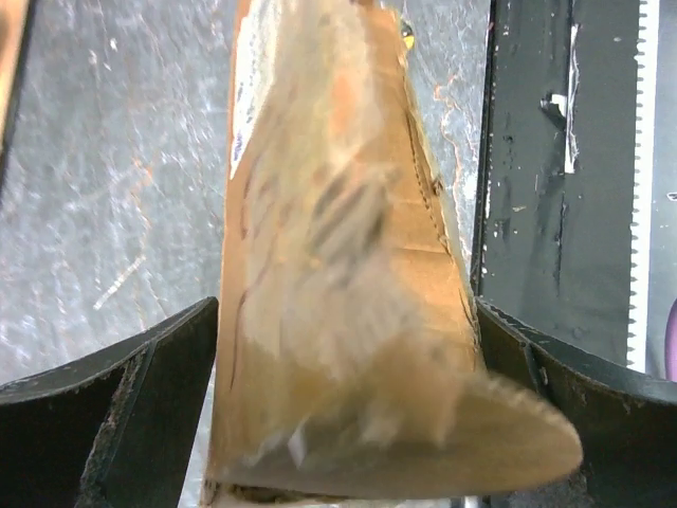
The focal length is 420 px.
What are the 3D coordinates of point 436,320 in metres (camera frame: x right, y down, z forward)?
(0.024, 0.017, 0.110)

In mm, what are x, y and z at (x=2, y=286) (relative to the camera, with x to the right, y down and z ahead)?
(-327, 29, 392)

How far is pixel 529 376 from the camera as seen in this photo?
9.9 cm

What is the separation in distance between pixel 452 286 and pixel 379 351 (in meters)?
0.027

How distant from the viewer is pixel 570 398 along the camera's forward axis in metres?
0.085

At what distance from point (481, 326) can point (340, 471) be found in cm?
5.9

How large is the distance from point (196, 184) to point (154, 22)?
16.7 cm

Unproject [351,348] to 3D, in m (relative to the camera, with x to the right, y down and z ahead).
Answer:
(0.002, 0.025, 0.110)

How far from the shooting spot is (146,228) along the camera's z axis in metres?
0.379

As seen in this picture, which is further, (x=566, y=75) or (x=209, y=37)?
(x=209, y=37)

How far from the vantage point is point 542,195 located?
339mm

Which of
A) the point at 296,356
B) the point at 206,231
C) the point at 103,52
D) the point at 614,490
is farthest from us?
the point at 103,52

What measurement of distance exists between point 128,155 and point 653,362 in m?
0.483

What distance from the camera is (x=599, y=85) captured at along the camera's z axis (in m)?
0.339

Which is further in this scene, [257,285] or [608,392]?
[257,285]

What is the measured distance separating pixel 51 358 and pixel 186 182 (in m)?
0.206

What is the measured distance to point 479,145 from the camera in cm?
35.1

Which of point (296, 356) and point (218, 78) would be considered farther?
point (218, 78)

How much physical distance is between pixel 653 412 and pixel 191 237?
0.363m

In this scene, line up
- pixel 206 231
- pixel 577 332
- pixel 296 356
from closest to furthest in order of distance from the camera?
pixel 296 356
pixel 577 332
pixel 206 231

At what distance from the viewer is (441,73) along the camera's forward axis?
14.12 inches

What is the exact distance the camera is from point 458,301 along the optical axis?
0.369 ft

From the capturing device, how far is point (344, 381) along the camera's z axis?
110 mm
